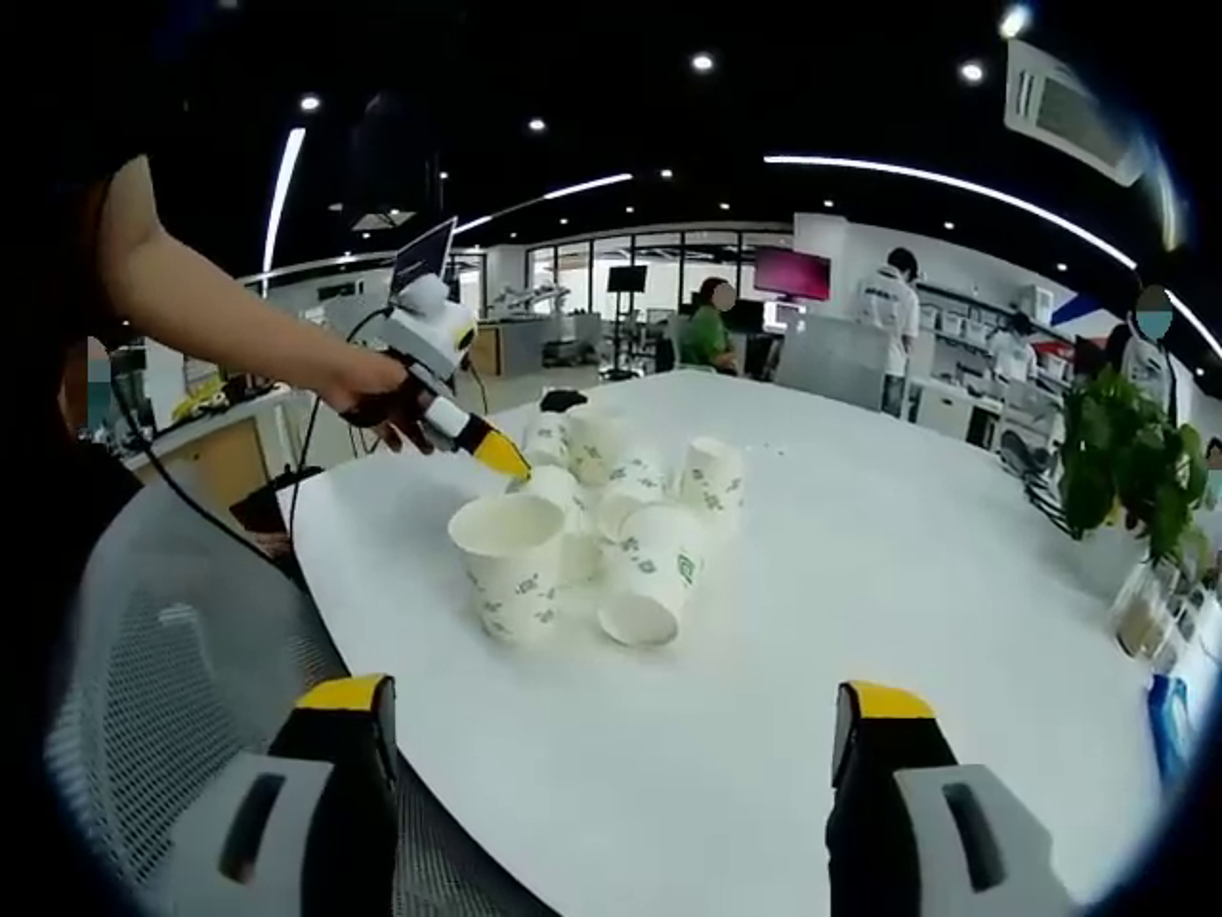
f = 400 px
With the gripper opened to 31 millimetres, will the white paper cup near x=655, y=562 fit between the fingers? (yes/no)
No
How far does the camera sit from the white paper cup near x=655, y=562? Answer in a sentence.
The depth of the white paper cup near x=655, y=562 is 24.9 centimetres.
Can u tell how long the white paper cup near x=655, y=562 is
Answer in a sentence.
In the real world, the longest dimension of the white paper cup near x=655, y=562 is about 9.8 centimetres.
